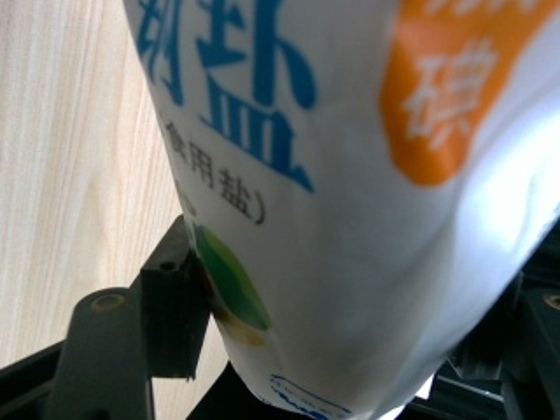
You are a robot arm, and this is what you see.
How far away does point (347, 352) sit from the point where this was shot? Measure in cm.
6.8 cm

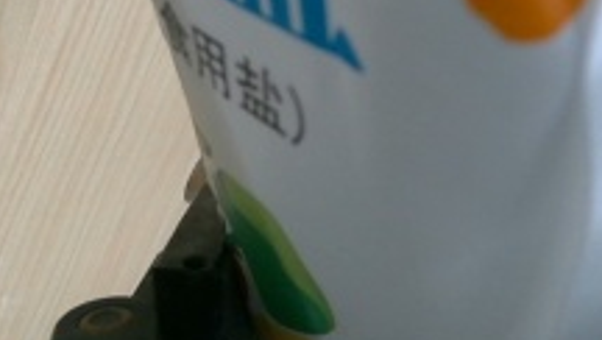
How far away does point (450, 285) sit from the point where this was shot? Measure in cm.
6.1 cm

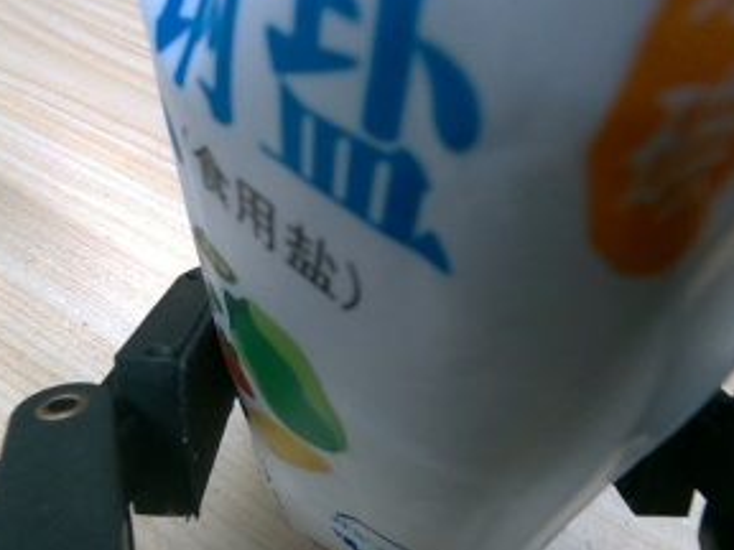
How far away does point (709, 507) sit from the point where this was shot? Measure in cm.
7.1 cm

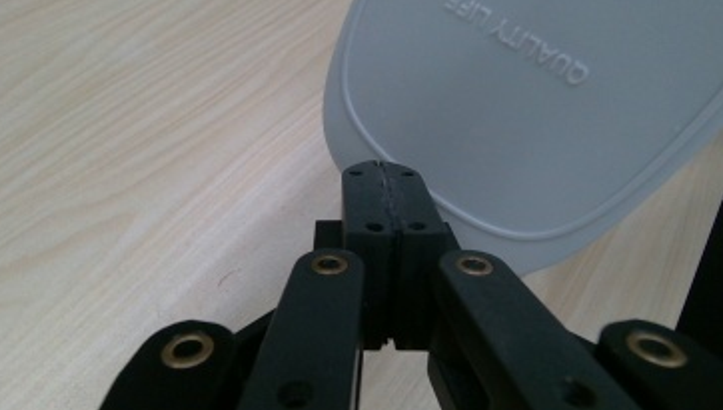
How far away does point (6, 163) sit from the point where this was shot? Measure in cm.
21.8 cm

